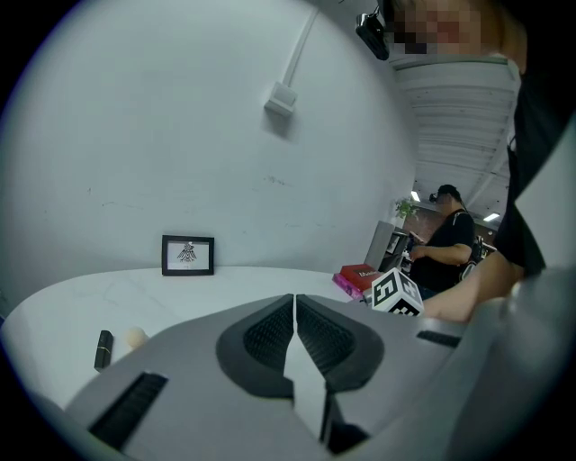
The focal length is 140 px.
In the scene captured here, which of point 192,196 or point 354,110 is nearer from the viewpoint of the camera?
point 192,196

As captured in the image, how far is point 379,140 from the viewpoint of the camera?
0.705 meters

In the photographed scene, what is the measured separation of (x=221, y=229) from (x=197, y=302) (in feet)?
0.722

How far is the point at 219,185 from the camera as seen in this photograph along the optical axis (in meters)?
0.358

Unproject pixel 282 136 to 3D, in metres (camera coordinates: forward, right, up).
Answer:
(0.404, -0.024, 0.314)

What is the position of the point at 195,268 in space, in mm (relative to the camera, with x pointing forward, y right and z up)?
(348, -276, -115)

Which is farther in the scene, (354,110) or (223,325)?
(354,110)

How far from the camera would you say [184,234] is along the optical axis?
13.50 inches

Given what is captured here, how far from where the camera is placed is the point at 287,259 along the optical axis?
0.579 metres

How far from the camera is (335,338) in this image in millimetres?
63

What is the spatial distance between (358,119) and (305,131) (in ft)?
1.288

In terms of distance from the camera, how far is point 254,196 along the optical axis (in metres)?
0.424

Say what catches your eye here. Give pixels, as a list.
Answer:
- tube (103, 349)

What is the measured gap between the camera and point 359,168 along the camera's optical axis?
26.16 inches

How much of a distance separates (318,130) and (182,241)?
0.617 meters

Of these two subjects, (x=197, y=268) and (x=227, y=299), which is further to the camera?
(x=197, y=268)

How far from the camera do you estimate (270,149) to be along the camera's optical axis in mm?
401

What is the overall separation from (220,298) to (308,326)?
0.995ft
